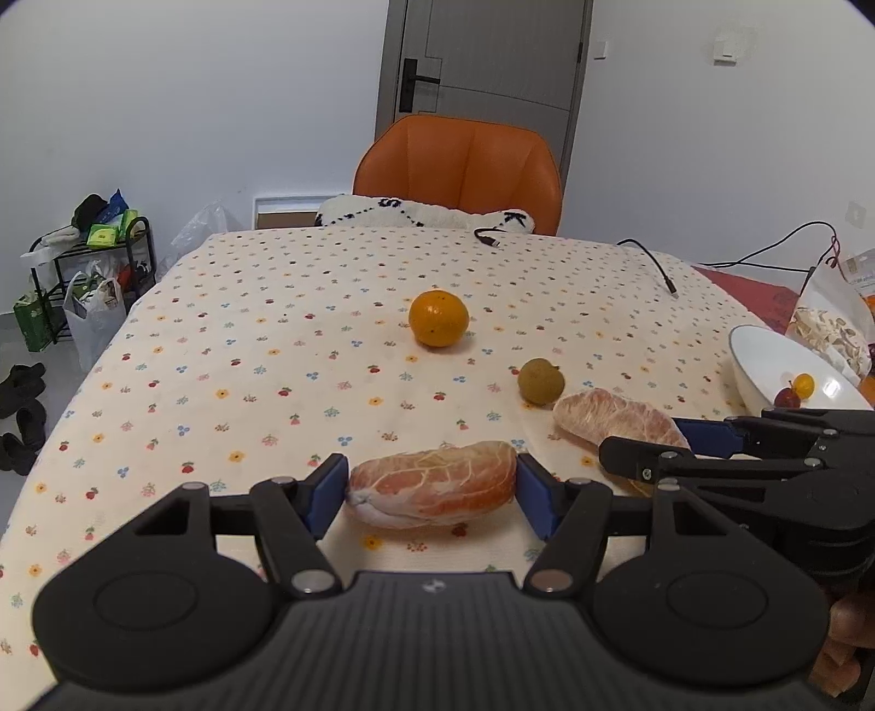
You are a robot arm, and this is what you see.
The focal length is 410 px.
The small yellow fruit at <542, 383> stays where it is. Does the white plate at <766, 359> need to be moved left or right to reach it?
left
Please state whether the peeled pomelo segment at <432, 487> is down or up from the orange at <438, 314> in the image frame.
down
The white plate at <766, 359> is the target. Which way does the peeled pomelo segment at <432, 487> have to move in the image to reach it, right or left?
right
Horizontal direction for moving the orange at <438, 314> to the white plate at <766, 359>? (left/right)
right
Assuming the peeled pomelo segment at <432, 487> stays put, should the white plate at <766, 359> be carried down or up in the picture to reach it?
down
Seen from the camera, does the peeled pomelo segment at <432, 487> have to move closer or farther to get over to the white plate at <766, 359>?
farther
